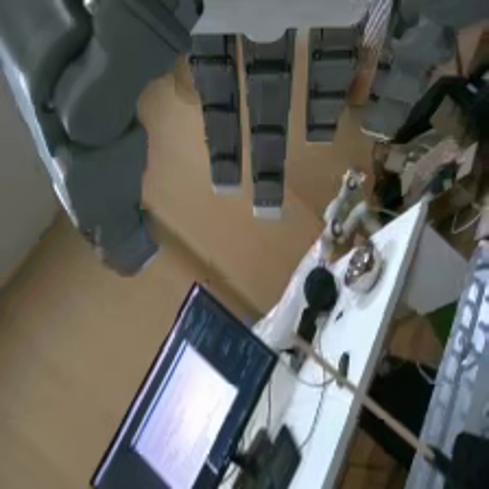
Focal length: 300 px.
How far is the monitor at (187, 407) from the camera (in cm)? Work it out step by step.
True span: about 31.8 cm
Opposite edges: (143, 385), (240, 435)
Span in the image = sqrt((240 - 143)^2 + (435 - 385)^2) = 109 px
Depth = focal length * true span / span in the image = 300 * 31.8 / 109 = 87.5 cm
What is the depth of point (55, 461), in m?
2.26
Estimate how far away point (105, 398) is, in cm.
240.8
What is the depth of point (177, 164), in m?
2.77
